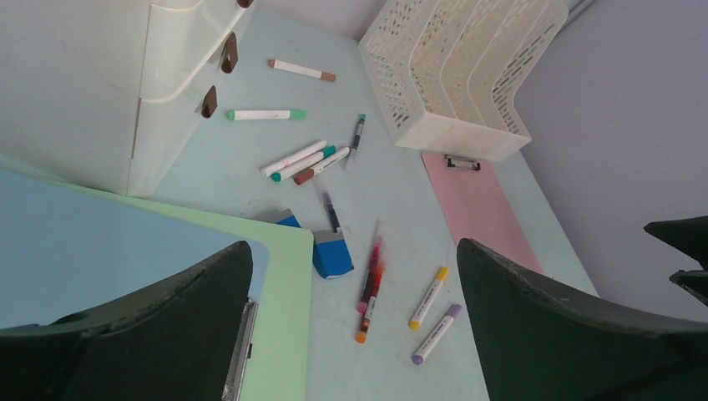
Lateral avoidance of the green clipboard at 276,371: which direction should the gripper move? right
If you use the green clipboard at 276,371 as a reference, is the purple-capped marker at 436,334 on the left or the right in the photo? right
